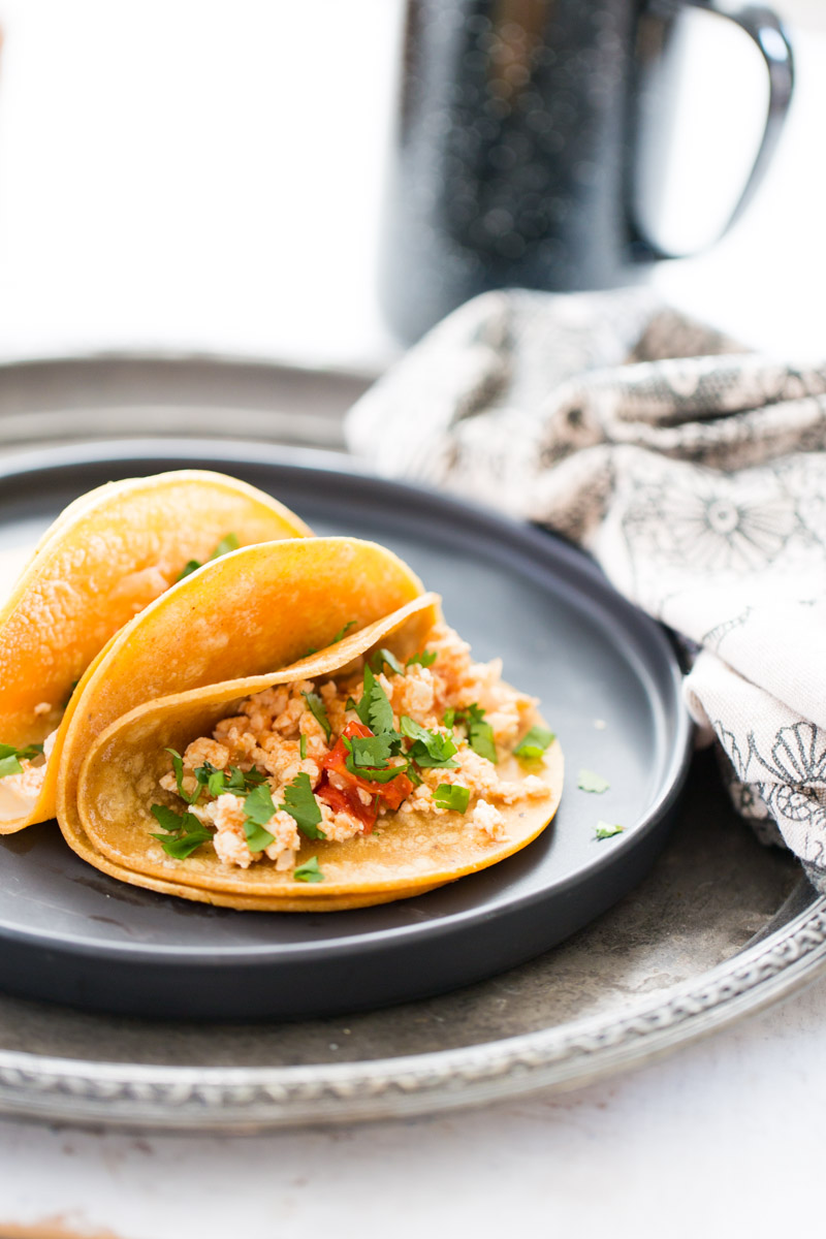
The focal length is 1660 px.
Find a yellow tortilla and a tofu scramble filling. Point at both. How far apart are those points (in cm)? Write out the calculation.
Yellow tortilla: at (341, 862), depth ≈ 45.2 cm
Tofu scramble filling: at (353, 757), depth ≈ 47.1 cm
Offset in the image plane ≈ 2.7 cm
Depth offset = 47.1 − 45.2 = 1.9 cm
Distance = √(offset in the image plane² + depth offset²) = √(2.7² + 1.9²) = 3.3 cm
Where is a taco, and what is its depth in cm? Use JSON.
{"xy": [323, 776], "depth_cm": 47.3}
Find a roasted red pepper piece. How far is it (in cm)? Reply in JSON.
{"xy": [357, 782], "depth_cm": 47.2}
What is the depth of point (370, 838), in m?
0.464
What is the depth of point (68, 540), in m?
0.491
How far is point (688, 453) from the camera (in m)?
0.592
